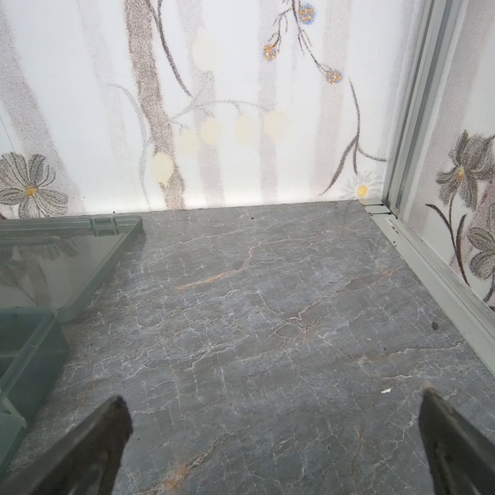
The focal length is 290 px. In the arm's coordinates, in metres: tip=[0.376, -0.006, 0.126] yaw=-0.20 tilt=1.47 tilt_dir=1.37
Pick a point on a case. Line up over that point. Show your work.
Case: pixel (45, 347)
Going straight down, the gripper lands: below the image
Offset right in the image ≈ -0.163 m
Offset up in the image ≈ 0.090 m
Image right, in the arm's axes = (cos(yaw), sin(yaw)) = (cos(-0.20), sin(-0.20)) = (0.980, -0.199)
Image up, in the arm's axes = (-sin(yaw), cos(yaw)) = (0.199, 0.980)
Move = offset right * image right + offset up * image up = -0.163 * (0.980, -0.199) + 0.090 * (0.199, 0.980) = (-0.142, 0.121) m
New position = tip + move = (0.376, -0.006) + (-0.142, 0.121) = (0.234, 0.115) m
Length of the move = sqrt((-0.142)^2 + 0.121^2) = 0.187 m
Already lined up (within 0.02 m)? 0.187 >= 0.02, so no
